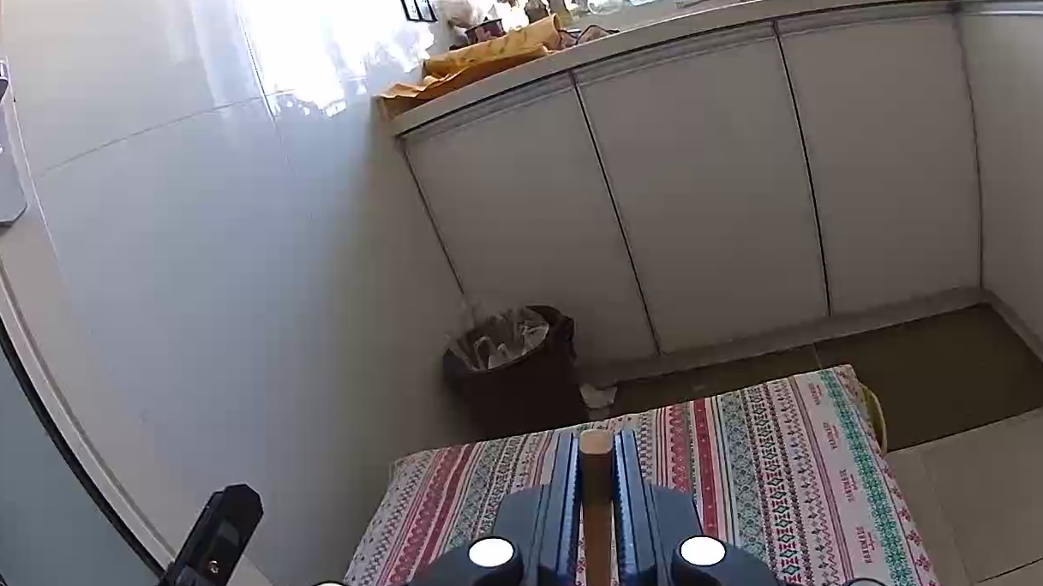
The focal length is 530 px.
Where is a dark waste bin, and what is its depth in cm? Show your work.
Location: (528, 394)
Endpoints: (450, 382), (574, 360)
Size in the image = sqrt((574 - 450)**2 + (382 - 360)**2) = 126 px
True size ~ 25.1 cm
Depth = focal length * true size / size in the image = 530 * 25.1 / 126 = 105.6 cm
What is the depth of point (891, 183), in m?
0.94
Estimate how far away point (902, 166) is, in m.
0.92
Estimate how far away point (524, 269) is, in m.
1.15
